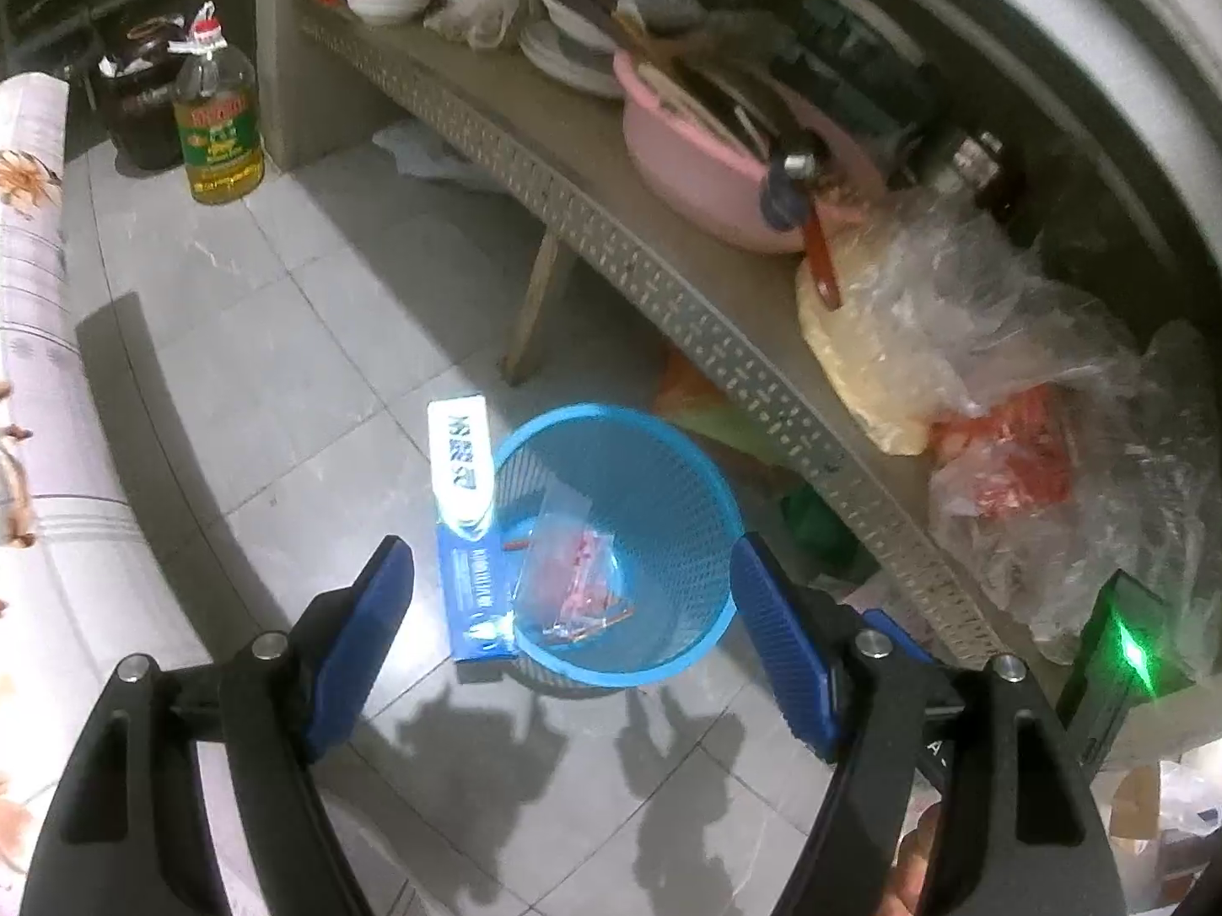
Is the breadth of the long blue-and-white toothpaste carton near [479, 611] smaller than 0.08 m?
Yes.
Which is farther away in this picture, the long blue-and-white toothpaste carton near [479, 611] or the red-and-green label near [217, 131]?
The red-and-green label.
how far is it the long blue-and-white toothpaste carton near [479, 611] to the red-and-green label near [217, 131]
863 mm.
